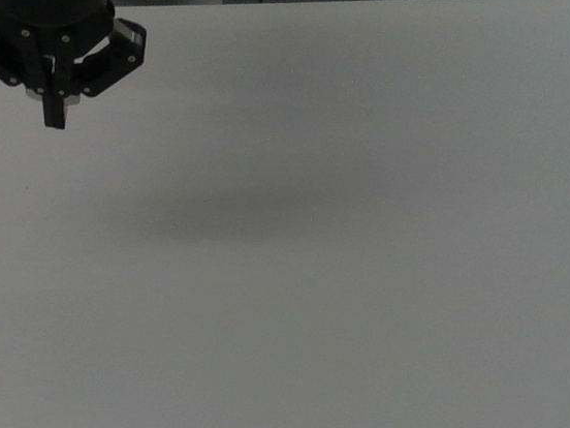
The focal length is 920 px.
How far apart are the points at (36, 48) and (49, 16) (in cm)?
6.2
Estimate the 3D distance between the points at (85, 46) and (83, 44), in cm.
0.2
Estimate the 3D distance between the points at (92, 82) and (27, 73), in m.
0.04
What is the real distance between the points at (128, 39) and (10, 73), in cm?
8.8
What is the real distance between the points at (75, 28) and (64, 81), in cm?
5.1
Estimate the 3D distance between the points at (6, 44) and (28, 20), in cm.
9.0
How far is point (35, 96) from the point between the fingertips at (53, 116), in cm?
3.2
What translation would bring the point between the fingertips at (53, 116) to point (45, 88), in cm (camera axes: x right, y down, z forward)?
0.3, -1.0, -3.9
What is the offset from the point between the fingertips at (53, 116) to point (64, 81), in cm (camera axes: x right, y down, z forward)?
1.9, -1.1, -5.4
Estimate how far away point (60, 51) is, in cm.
59.7
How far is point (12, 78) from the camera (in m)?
0.63
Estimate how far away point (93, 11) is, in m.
0.56
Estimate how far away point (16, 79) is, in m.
0.63
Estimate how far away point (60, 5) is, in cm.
54.2
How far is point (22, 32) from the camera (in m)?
0.58
